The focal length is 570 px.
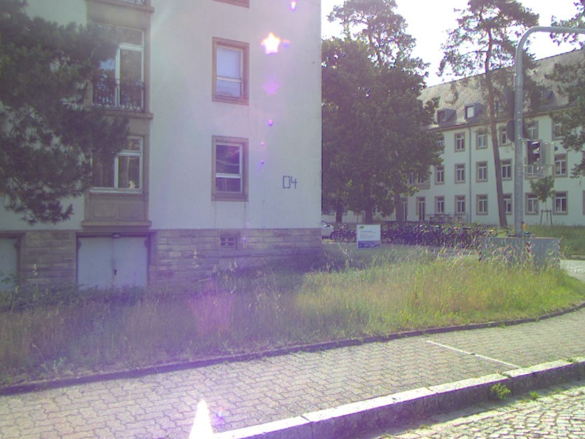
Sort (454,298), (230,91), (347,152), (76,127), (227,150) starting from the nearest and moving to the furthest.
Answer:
(454,298)
(76,127)
(230,91)
(227,150)
(347,152)

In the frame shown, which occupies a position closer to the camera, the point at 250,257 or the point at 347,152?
the point at 250,257

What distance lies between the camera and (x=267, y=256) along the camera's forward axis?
70.6ft

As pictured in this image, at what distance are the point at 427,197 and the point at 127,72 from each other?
5471cm

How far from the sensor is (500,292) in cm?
961

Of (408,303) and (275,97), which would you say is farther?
(275,97)

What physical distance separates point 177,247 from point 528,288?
1241 centimetres

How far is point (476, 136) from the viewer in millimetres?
65417

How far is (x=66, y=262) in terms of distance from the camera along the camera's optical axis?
1742 centimetres

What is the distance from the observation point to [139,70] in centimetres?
1884

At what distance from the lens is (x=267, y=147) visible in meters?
21.7

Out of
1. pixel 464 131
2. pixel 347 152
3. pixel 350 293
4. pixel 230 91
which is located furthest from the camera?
pixel 464 131

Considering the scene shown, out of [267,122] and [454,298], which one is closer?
[454,298]

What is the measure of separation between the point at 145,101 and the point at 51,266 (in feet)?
19.8

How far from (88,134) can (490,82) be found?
156 feet

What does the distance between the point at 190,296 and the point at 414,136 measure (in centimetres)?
2825

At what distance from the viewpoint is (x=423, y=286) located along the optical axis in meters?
9.00

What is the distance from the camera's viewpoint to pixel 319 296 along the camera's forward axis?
894 centimetres

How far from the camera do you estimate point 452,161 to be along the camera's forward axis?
222 feet

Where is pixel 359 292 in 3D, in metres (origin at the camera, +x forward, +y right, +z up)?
(7.90, 0.89, -0.95)

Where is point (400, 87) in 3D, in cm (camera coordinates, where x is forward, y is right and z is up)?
(3759, 697, 831)

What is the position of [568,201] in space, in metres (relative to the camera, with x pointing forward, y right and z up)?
(56.65, 26.32, 1.69)

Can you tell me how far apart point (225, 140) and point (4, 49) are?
12.5 metres
